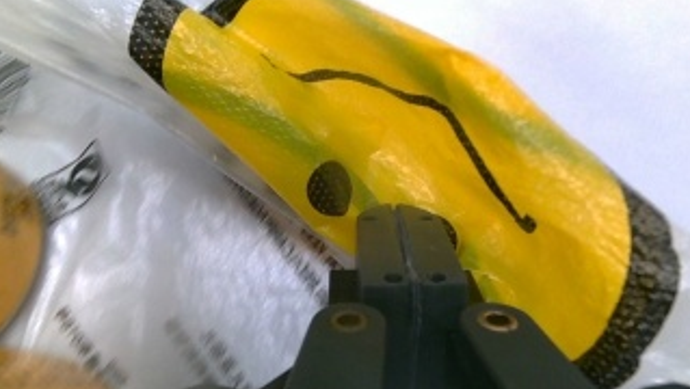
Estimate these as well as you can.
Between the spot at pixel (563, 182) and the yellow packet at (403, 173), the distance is 3.6cm.
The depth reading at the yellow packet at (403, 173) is 11.5cm.
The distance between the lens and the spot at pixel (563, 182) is 9.5cm.
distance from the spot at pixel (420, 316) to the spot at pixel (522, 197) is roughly 5.0cm
